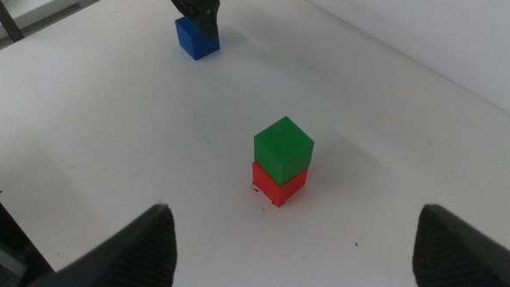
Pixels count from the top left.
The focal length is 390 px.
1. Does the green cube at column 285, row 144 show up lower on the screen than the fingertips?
Nope.
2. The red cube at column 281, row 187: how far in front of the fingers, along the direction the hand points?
0.320 metres from the fingertips.
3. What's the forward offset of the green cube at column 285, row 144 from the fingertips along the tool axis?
Approx. 0.304 metres.
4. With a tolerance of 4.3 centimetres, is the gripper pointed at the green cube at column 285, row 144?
Nope.
